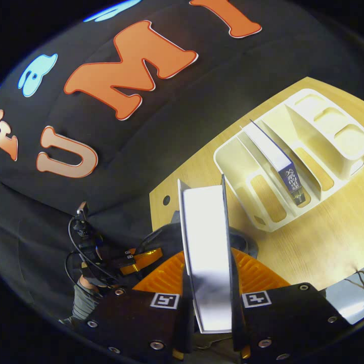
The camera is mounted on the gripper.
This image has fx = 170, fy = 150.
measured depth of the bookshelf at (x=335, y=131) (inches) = 8.5
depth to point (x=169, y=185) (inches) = 33.7
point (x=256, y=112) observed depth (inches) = 23.7
